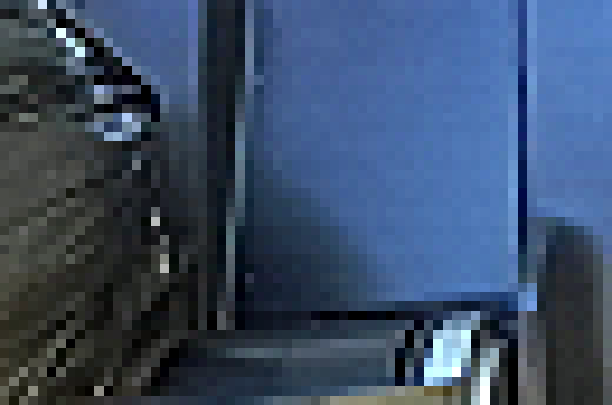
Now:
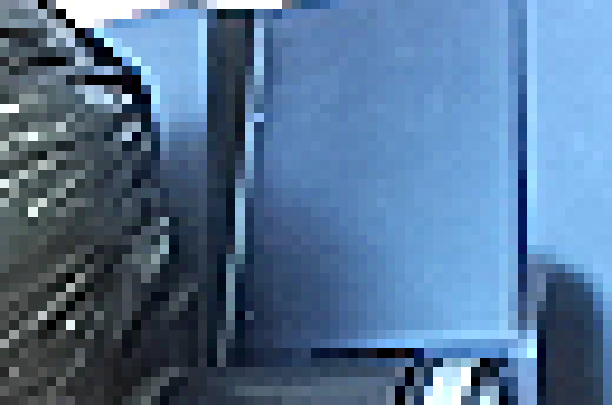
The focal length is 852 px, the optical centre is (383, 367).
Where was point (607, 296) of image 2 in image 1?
[606, 249]
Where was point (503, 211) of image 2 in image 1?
[503, 167]
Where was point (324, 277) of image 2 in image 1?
[324, 238]
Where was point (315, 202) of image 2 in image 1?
[313, 162]
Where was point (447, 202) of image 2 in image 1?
[446, 159]
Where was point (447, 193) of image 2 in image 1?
[446, 150]
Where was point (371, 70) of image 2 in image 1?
[368, 27]
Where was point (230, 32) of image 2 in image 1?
out of view
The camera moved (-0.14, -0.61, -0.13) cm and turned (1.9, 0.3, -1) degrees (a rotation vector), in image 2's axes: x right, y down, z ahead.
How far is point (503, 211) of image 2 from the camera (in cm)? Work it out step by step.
Match in image 1: (503, 167)
Lens distortion: small
Corrected for the turn = (503, 167) rotated by (-1.9, -0.3, 1) degrees = (501, 199)
Disparity in y = 199 - 211 = -12 px
Pixels from centre = 199 - 367 = -168 px
Depth = (focal length * move down - pixels from centre * move ahead) / disparity = (852 * (-0.61) - (-168) * (-0.13)) / (-12) = (-519.72 - 21.84) / (-12) = -541.56 / (-12) = 45.1 cm
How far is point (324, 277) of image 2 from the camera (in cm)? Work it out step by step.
Match in image 1: (324, 238)
Lens distortion: small
Corrected for the turn = (324, 238) rotated by (-1.9, -0.3, 1) degrees = (322, 266)
Disparity in y = 266 - 277 = -11 px
Pixels from centre = 266 - 367 = -101 px
Depth = (focal length * move down - pixels from centre * move ahead) / disparity = (852 * (-0.61) - (-101) * (-0.13)) / (-11) = (-519.72 - 13.13) / (-11) = -532.85 / (-11) = 48.4 cm
